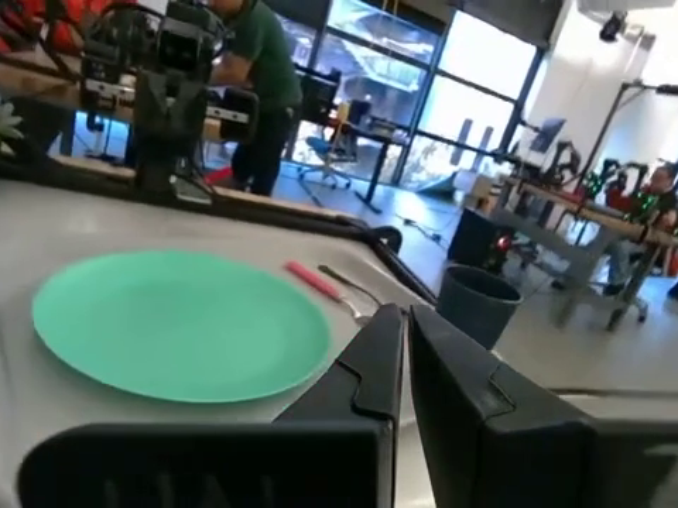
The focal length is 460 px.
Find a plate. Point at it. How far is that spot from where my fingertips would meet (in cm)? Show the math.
Where the fingertips would meet: pixel (415, 328), depth ≈ 10.9 cm
Plate: pixel (182, 325), depth ≈ 40.8 cm
Forward = object depth − fingertip depth = 40.8 − 10.9 = 29.9 cm
Right of the fingertips ≈ -17.8 cm
Down from the fingertips ≈ 4.9 cm
Straight-line distance = √(forward² + right² + down²) = √(29.9² + (-17.8)² + 4.9²) = 35.1 cm
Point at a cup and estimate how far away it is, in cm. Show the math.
Location: (479, 304)
Opposite edges: (441, 281), (507, 321)
Size in the image = √((507 − 441)² + (321 − 281)²) = 77 px
Physical size ≈ 7.2 cm
Distance = focal length × physical size ÷ size in the image = 460 × 7.2 ÷ 77 = 43.0 cm
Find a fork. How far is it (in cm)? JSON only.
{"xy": [314, 280], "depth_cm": 58.4}
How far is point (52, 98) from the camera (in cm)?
144.3
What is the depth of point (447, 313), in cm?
44.3
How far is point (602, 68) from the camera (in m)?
4.656
